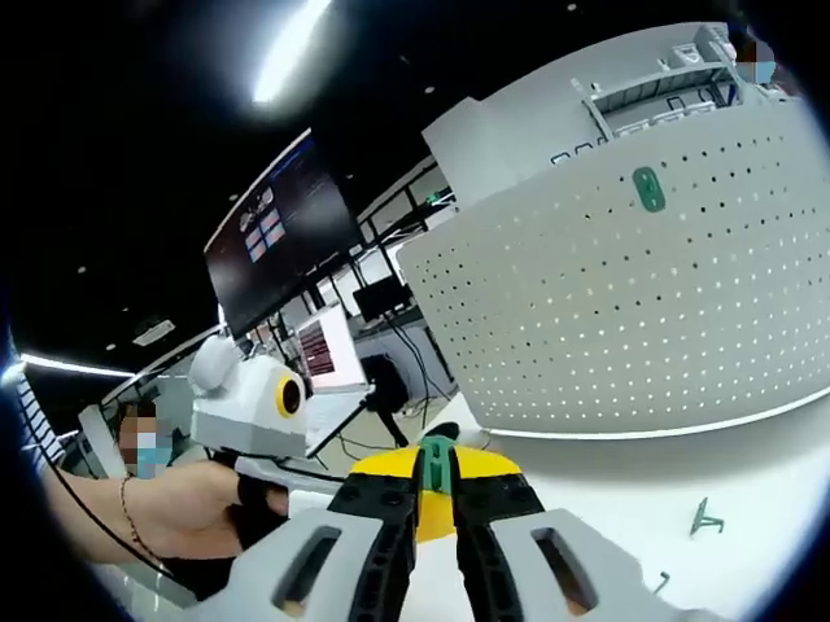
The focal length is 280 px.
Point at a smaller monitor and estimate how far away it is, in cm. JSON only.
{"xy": [327, 344], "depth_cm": 74.7}
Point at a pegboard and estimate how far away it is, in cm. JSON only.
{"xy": [589, 314], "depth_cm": 27.9}
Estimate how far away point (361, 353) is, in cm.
309.3
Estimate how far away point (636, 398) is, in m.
0.271
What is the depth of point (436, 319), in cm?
44.5
